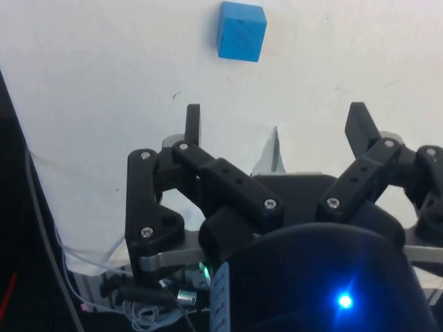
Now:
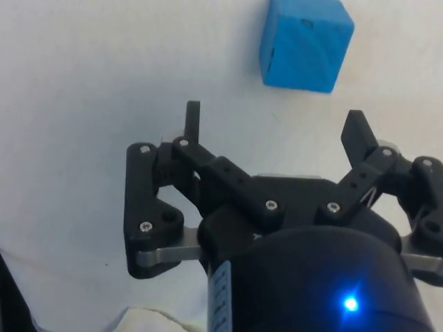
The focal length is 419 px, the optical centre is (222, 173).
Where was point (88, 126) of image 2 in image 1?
[108, 88]
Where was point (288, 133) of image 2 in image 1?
[238, 91]
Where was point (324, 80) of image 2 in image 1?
[253, 54]
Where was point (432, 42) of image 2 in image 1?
[319, 32]
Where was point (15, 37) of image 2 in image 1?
[65, 29]
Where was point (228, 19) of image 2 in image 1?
[197, 18]
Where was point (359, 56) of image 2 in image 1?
[277, 41]
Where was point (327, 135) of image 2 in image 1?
[262, 92]
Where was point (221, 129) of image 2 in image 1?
[195, 89]
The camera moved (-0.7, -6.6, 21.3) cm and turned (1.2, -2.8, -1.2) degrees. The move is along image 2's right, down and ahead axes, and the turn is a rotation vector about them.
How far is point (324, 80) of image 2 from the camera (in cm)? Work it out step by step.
Same point in image 1: (253, 54)
Lens distortion: small
Without the rotation = (253, 54) rotated by (-1.2, 2.8, 1.2) degrees = (276, 64)
Shift in x = 276 - 324 = -48 px
Pixels from centre = 276 - 222 = 54 px
Depth = (focal length * move right - pixels from centre * move ahead) / shift = (419 * (-0.7) - 54 * 21.3) / (-48) = (-293.3 - 1150.2) / (-48) = -1443.5 / (-48) = 30.1 cm
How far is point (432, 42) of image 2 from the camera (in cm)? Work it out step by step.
Same point in image 1: (319, 32)
Lens distortion: small
Without the rotation = (319, 32) rotated by (-1.2, 2.8, 1.2) degrees = (343, 42)
Shift in x = 343 - 432 = -89 px
Pixels from centre = 343 - 222 = 121 px
Depth = (focal length * move right - pixels from centre * move ahead) / shift = (419 * (-0.7) - 121 * 21.3) / (-89) = (-293.3 - 2577.3) / (-89) = -2870.6 / (-89) = 32.3 cm
